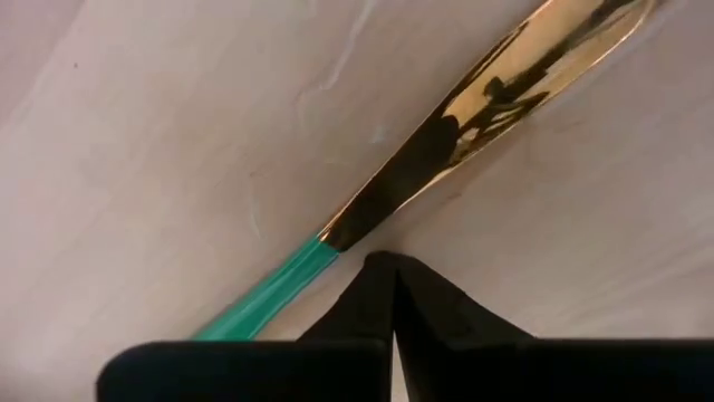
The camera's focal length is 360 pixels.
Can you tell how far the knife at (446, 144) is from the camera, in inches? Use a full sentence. The estimated depth of the knife at (446, 144) from the camera is 3.3 in.
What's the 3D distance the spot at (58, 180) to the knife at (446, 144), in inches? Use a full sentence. The segment joining the spot at (58, 180) and the knife at (446, 144) has a length of 3.7 in.
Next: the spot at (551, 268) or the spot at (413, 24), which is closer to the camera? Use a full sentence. When the spot at (551, 268) and the spot at (413, 24) are compared by distance to the camera, the closer is the spot at (413, 24).
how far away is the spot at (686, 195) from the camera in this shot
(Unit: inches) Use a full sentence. The spot at (686, 195) sits 3.6 in from the camera.
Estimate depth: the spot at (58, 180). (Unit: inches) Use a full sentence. The spot at (58, 180) is at a depth of 3.4 in.
